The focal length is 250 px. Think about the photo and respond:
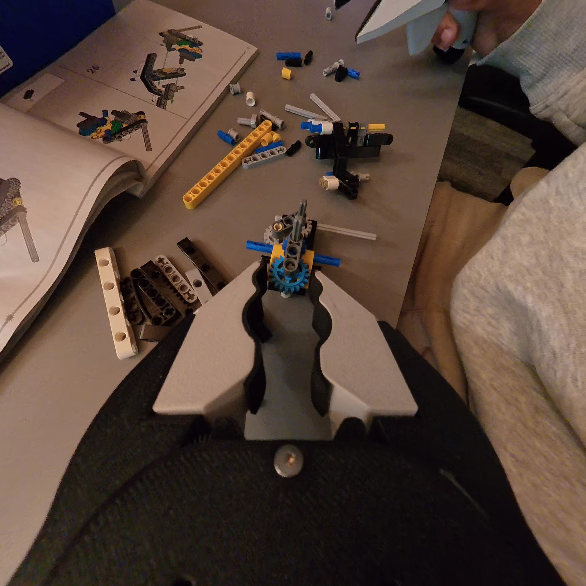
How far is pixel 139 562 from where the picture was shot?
3.8 centimetres

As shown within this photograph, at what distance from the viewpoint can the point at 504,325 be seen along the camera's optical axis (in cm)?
15.0

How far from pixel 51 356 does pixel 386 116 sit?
0.320 meters

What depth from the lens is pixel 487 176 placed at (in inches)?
48.51

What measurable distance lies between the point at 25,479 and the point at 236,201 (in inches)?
7.56

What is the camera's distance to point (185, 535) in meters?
0.041

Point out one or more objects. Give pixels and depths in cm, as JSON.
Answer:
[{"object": "gear sub-assembly", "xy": [290, 253], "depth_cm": 13.3}, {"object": "yellow beam", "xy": [228, 165], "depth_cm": 18.5}, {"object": "desk", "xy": [412, 79], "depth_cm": 26.1}, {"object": "table", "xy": [396, 104], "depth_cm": 24.4}]

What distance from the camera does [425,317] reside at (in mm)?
202

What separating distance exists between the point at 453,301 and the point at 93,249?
0.245m

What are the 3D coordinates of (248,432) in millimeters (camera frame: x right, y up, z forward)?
(-25, -78, 138)

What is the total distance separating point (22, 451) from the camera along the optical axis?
4.76 inches

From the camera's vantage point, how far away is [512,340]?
0.481 feet

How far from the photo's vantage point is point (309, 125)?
0.602 feet

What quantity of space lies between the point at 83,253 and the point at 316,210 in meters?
0.161

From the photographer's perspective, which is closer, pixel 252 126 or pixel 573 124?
pixel 252 126

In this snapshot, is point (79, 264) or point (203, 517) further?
point (79, 264)

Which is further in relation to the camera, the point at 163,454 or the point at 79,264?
the point at 79,264

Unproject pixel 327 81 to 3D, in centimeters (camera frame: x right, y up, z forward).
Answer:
(3.3, 20.8, 24.2)
